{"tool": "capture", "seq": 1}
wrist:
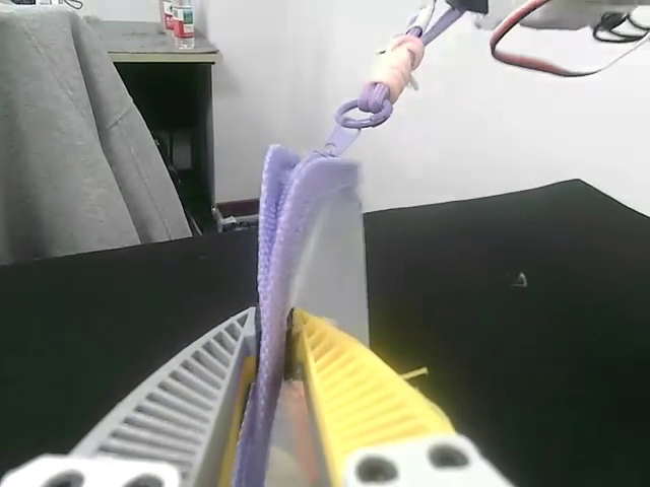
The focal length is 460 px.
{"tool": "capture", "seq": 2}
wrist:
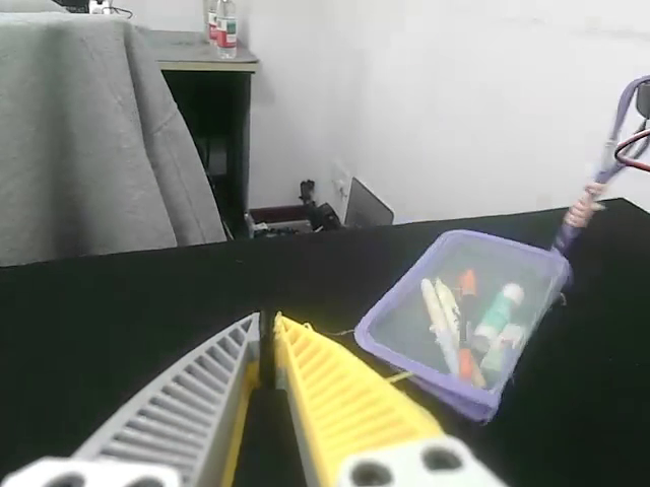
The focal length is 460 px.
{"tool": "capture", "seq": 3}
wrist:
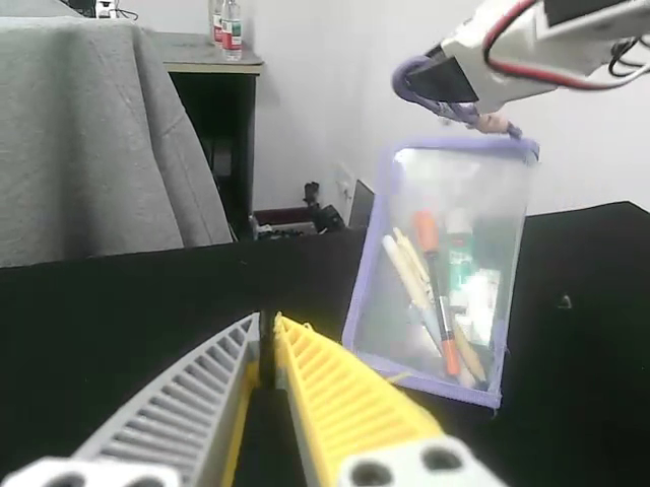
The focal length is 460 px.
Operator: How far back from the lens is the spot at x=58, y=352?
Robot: Measured from the camera, the spot at x=58, y=352 is 37.4 centimeters away.
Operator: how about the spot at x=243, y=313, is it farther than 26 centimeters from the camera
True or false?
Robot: true
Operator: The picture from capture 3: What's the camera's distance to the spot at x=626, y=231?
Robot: The depth of the spot at x=626, y=231 is 62.9 centimeters.
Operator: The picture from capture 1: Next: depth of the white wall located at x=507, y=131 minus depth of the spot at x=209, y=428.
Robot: The white wall located at x=507, y=131 sits deeper in the scene than the spot at x=209, y=428, by 86.4 centimeters.
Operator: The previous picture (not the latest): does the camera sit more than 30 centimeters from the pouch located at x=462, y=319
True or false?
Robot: true
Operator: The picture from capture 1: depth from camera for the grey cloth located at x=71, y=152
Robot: By my estimate, the grey cloth located at x=71, y=152 is 49.2 centimeters from the camera.
